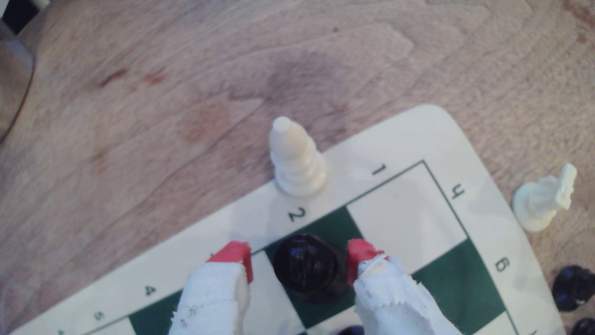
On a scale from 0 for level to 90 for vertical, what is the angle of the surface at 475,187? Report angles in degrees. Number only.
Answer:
0
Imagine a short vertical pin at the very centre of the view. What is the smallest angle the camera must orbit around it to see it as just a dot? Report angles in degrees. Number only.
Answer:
21
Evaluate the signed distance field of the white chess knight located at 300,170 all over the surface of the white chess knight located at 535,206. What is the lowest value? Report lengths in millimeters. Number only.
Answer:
80
